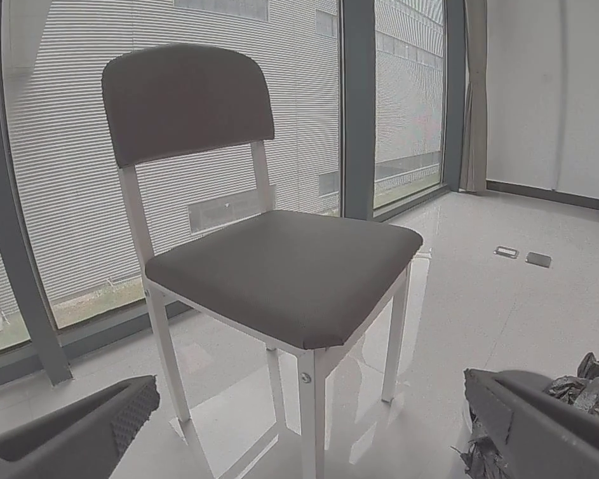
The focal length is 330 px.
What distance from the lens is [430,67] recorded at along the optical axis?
2.238 m

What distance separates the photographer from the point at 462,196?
258.0 cm

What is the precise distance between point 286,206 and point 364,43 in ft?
2.875

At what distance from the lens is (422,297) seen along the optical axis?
3.945 feet

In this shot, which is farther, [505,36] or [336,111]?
[505,36]

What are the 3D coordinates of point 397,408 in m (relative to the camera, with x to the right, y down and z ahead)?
(0.238, 0.414, 0.741)

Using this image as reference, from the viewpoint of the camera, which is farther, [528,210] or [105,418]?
[528,210]

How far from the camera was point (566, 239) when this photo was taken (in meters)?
1.636

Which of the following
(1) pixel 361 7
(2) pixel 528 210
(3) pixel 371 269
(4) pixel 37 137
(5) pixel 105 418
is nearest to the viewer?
(5) pixel 105 418

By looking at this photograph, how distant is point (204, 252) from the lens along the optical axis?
0.546 meters

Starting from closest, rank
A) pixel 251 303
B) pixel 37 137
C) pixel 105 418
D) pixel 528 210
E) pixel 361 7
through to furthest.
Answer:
pixel 105 418
pixel 251 303
pixel 37 137
pixel 361 7
pixel 528 210

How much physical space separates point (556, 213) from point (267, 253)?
257.2 centimetres

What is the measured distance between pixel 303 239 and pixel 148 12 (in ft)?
2.907

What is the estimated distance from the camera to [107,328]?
92.2 cm

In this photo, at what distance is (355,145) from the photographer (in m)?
1.608

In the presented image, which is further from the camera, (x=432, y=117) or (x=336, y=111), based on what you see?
(x=432, y=117)

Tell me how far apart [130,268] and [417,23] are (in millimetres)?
2341

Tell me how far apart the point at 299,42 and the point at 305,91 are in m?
0.224

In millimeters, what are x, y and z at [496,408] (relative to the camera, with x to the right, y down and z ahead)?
(51, 45, 73)

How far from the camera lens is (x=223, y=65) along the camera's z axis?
603 millimetres

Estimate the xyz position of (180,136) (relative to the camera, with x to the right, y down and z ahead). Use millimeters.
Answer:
(-213, -182, 548)

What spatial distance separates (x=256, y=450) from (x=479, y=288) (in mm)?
1036

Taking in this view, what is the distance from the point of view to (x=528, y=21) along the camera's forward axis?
6.743 ft
